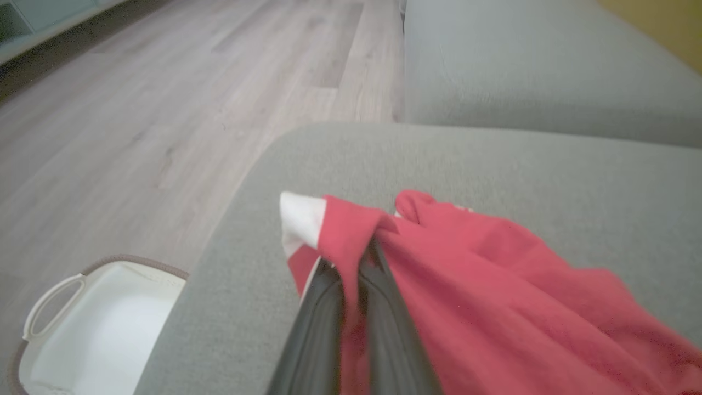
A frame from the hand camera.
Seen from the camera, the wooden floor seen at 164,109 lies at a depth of 103 cm.
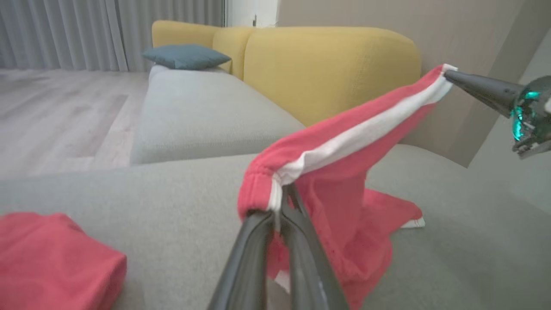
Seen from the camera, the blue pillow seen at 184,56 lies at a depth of 143 cm.
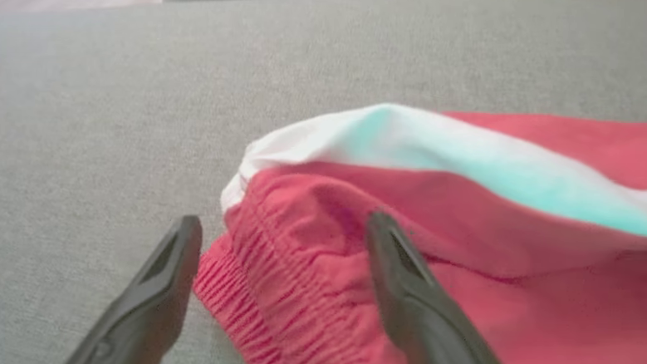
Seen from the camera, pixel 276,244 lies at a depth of 11 cm.
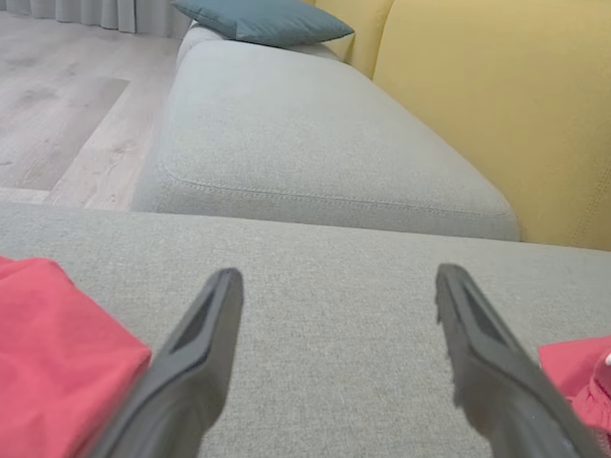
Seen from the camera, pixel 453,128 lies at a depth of 105 cm.
